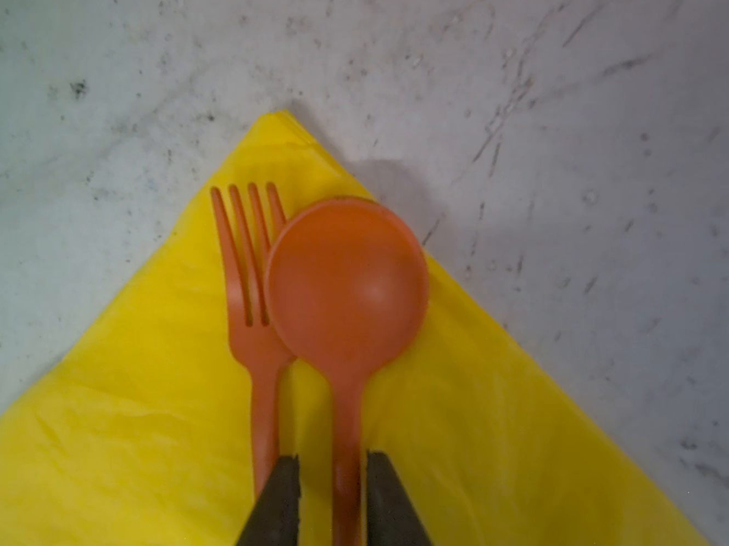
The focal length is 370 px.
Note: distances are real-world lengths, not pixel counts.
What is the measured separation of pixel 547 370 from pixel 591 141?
0.057 m

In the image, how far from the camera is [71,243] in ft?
0.364

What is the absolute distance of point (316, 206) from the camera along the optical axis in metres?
0.088

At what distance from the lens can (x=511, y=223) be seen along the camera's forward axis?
102 millimetres

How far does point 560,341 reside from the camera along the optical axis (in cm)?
10.2

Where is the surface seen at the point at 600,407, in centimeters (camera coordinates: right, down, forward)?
(5.9, 3.2, 10.1)

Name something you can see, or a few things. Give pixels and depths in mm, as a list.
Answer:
- orange spoon [348, 284]: 90 mm
- orange fork [248, 262]: 98 mm

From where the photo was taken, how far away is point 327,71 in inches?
4.14

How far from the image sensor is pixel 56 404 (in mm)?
104

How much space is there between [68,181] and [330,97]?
0.090 m

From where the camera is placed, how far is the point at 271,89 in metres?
0.106

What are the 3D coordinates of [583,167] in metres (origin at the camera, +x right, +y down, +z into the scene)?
(0.056, -0.026, 0.101)

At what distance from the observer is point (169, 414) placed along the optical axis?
0.345 feet

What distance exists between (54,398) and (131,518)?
4.1 centimetres

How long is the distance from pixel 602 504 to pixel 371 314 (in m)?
0.069
